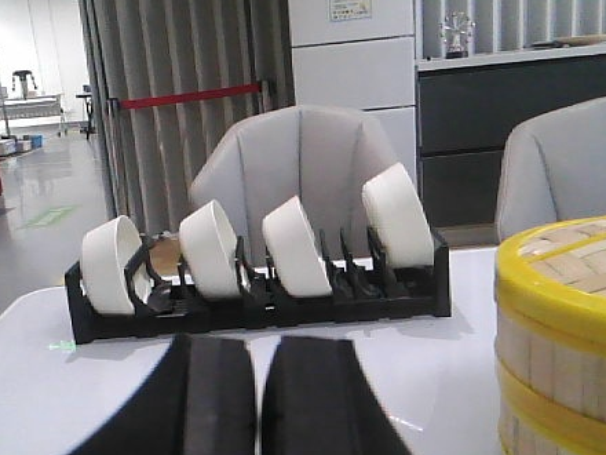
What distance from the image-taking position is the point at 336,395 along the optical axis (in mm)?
102

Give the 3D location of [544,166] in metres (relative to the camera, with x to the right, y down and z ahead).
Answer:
(0.372, -0.095, 1.077)

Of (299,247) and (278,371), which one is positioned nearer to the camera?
(278,371)

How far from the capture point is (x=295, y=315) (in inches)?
27.80

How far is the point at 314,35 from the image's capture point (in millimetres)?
3015

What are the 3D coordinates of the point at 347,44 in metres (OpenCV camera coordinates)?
(0.197, -0.810, 3.030)

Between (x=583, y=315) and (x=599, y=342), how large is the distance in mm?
15

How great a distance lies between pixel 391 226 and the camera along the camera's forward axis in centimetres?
70.6

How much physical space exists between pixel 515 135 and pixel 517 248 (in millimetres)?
705

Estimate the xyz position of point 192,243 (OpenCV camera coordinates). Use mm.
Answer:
(-118, 17, 710)

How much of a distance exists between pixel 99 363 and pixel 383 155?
3.055 feet

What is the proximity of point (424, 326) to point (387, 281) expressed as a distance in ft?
0.221

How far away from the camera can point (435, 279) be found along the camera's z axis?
2.311ft

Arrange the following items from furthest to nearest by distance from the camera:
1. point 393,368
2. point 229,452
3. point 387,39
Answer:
point 387,39, point 393,368, point 229,452

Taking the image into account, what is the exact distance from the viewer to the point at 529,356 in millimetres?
397

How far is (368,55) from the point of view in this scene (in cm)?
304.4

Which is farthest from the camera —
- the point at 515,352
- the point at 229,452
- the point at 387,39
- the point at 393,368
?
the point at 387,39

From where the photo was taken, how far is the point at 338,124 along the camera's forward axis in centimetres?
151.0

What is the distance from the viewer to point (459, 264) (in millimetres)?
880

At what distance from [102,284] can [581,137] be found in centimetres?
79.2

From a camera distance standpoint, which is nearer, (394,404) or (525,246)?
(525,246)

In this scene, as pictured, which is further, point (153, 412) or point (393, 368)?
point (393, 368)

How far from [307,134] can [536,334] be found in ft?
3.902
